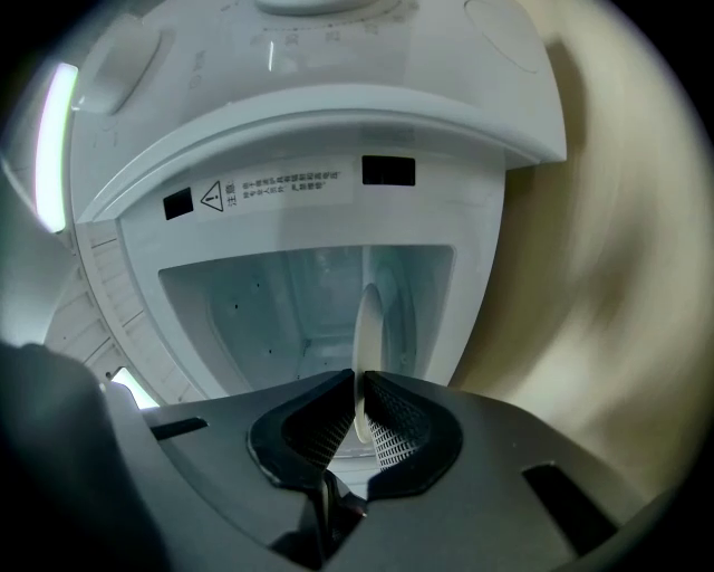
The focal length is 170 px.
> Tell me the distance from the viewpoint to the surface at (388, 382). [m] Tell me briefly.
Roughly 0.088 m from the viewpoint.
